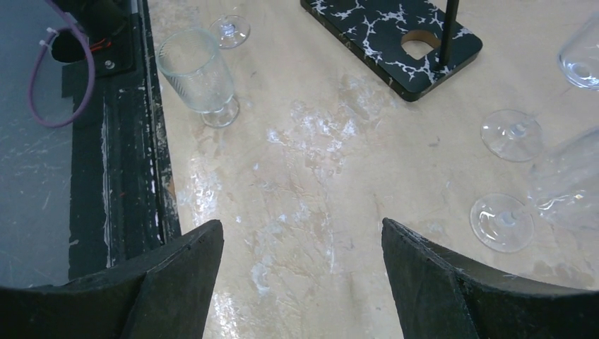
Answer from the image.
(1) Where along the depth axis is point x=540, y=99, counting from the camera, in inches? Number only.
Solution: 15.7
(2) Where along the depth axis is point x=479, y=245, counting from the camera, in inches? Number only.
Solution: 13.3
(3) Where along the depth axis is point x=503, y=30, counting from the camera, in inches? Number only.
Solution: 17.6
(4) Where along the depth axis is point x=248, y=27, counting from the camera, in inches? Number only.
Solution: 19.2
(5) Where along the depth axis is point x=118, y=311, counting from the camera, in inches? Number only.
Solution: 2.5
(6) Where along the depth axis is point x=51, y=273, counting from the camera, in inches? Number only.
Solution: 14.2
